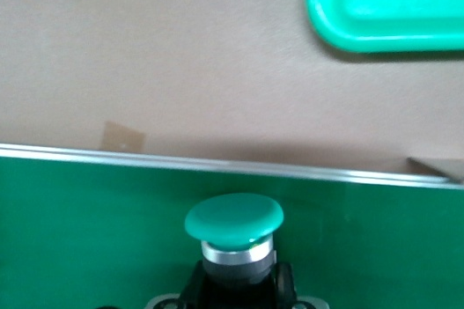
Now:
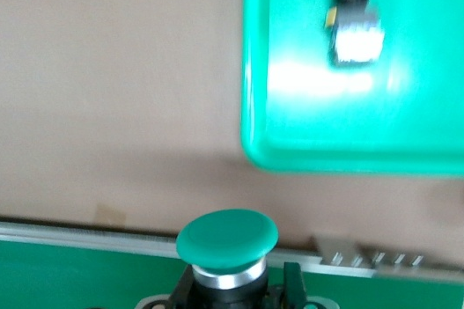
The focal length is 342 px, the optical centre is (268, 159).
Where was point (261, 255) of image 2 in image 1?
moved
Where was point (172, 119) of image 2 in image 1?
out of view
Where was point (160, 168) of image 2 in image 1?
[188, 66]
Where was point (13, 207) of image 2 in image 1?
[1, 129]
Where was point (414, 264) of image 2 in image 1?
out of view
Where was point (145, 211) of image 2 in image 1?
[170, 130]
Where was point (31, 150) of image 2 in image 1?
[17, 51]
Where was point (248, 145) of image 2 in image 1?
[319, 11]
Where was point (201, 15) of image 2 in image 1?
out of view
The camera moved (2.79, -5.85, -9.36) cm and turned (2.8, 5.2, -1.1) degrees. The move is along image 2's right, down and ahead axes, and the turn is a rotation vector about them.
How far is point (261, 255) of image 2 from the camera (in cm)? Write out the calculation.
In image 1: it moved, so can't triangulate
Estimated depth ≈ 13.0 cm
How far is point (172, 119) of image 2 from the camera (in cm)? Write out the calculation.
In image 1: out of view, so can't triangulate
Estimated depth ≈ 30.4 cm
